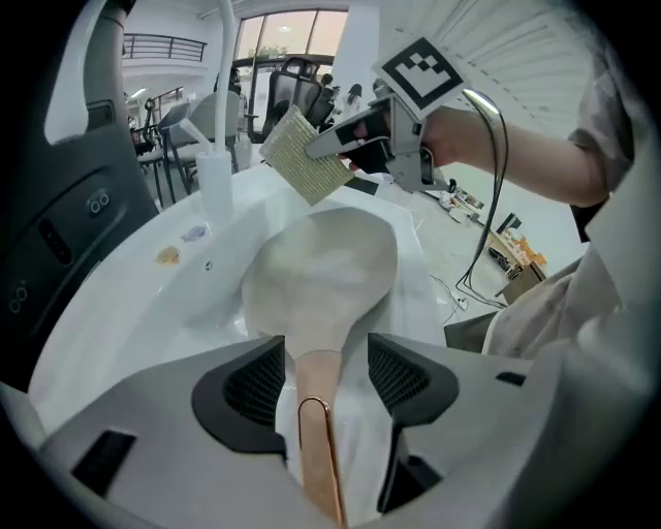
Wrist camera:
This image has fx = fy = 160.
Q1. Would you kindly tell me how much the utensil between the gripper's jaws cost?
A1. I'm sorry, but the photo doesn't show how much it cost.

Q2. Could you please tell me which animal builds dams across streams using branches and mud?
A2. The beaver

Q3. Work out how far the scrubber at x=305, y=159 is from the camera's viewpoint.
A3. Approximately 0.198 m.

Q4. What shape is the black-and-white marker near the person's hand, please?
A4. The marker is square.

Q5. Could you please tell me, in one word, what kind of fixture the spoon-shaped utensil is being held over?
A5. Sink

